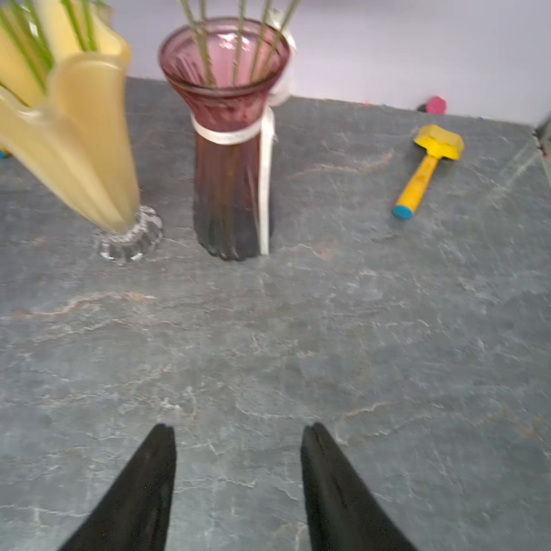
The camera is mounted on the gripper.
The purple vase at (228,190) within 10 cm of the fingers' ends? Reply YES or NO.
NO
